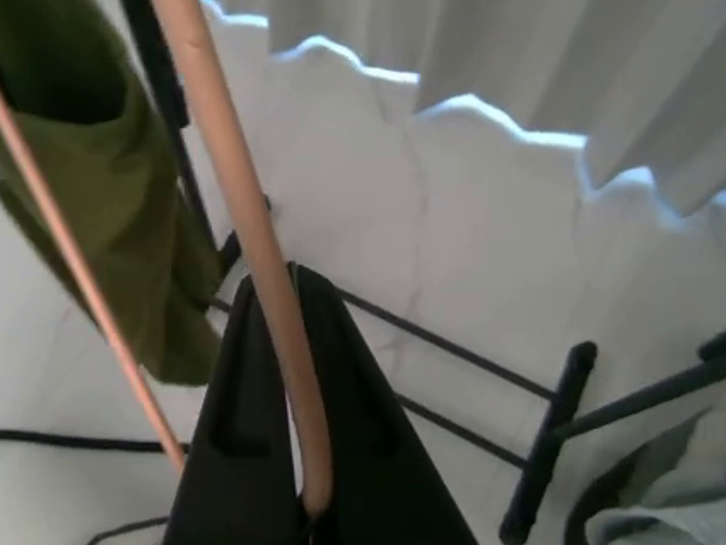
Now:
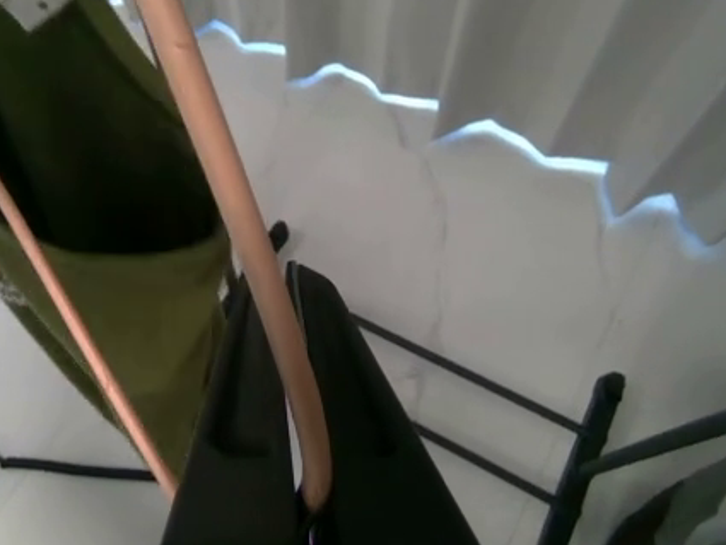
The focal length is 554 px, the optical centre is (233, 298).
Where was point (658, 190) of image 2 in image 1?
[634, 164]
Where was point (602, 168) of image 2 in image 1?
[580, 142]
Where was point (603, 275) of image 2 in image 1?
[579, 247]
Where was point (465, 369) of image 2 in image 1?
[443, 340]
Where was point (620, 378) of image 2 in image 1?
[593, 347]
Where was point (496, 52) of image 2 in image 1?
[476, 24]
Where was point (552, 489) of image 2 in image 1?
[525, 454]
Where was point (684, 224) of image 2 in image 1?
[659, 197]
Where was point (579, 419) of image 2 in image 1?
[553, 387]
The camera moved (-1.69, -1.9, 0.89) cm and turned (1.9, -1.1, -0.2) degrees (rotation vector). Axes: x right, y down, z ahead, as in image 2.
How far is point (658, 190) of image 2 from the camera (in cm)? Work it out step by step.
Match in image 1: (634, 164)
Lens distortion: too large to triangulate
Depth ≈ 109.5 cm
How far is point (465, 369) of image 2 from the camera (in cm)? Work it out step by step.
Match in image 1: (443, 340)
Lens distortion: small
Without the rotation = (443, 340) rotated by (-1.9, 1.1, 0.2) degrees = (456, 360)
Parallax in x = 456 - 465 = -9 px, too small to triangulate
Depth ≈ 105.9 cm
